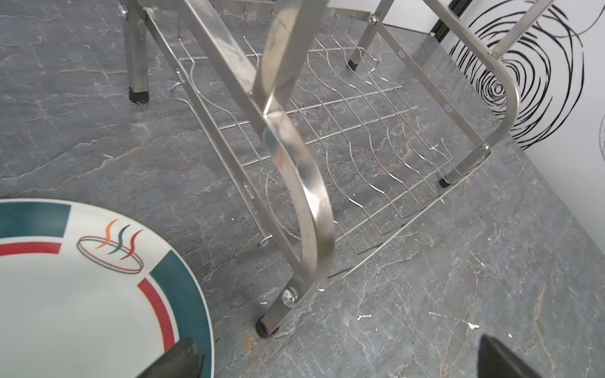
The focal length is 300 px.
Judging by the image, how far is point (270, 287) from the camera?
0.830ft

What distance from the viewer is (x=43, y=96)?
27.0 cm

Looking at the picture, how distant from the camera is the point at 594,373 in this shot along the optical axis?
333mm

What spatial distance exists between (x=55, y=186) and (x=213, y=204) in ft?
0.346

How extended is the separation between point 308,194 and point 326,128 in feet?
0.864

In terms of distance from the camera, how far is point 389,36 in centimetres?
39.6

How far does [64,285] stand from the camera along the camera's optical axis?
20.8cm

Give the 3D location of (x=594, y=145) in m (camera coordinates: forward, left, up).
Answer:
(0.514, -0.571, 0.080)

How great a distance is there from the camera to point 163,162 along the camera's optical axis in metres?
0.277

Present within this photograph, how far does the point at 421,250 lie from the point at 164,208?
26.2 cm

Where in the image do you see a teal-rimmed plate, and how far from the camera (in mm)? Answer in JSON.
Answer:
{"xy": [31, 301], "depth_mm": 200}

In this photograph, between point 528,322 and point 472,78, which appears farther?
point 472,78

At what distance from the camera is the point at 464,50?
2.314 feet

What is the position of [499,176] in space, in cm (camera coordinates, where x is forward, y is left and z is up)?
(48.2, -34.5, 2.0)

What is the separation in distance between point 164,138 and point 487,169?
0.481 metres

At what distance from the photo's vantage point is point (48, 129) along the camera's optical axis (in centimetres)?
25.8

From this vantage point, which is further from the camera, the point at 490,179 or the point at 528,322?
the point at 490,179

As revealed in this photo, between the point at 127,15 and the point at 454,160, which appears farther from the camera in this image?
the point at 454,160
